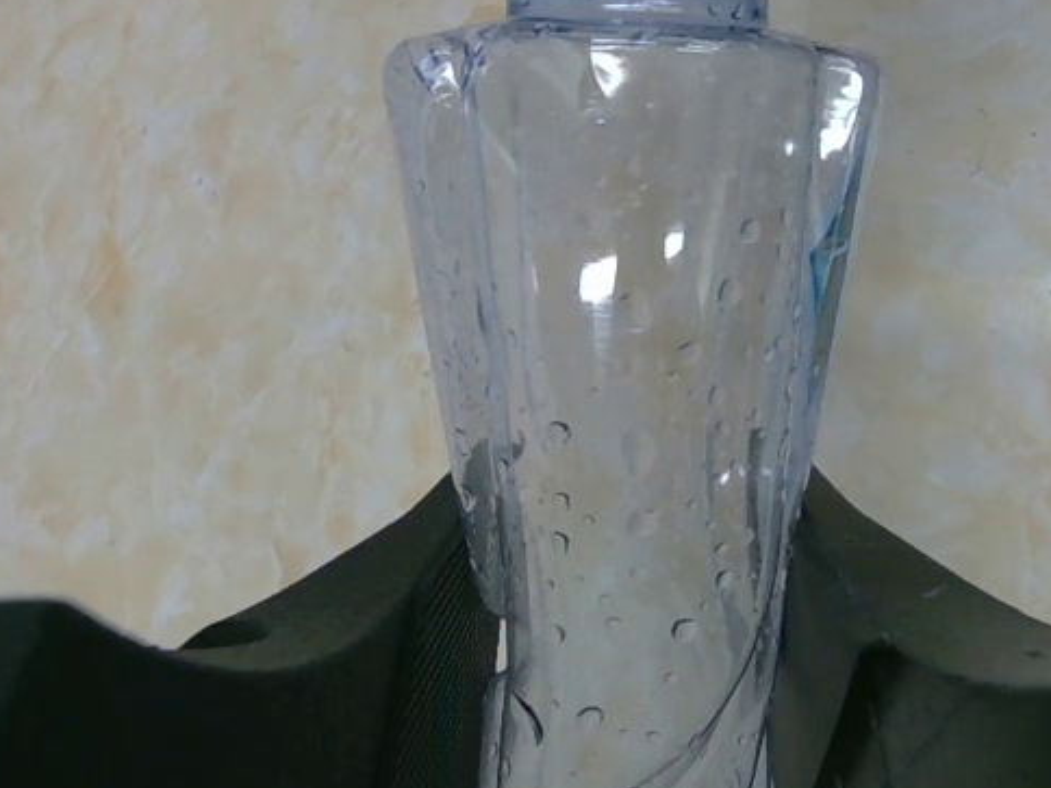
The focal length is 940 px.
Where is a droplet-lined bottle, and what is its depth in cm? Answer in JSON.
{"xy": [635, 133], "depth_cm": 8.2}
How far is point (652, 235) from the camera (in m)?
0.084
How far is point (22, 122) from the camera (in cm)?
47.4
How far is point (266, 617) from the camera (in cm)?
8.0
